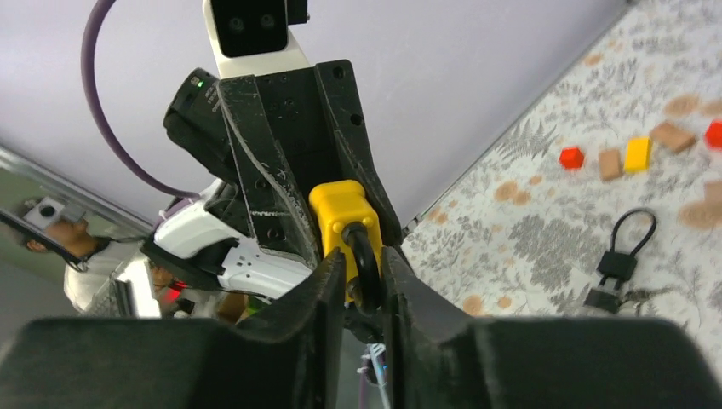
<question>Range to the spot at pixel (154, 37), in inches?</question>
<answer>Roughly 24.4 in.</answer>
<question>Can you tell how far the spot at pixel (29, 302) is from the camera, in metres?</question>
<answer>2.123 m.</answer>
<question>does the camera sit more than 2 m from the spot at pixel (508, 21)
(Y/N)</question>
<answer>N</answer>
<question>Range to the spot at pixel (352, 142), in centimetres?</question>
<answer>That's 20.0 cm.</answer>
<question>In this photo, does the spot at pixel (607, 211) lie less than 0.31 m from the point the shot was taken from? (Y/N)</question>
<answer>N</answer>
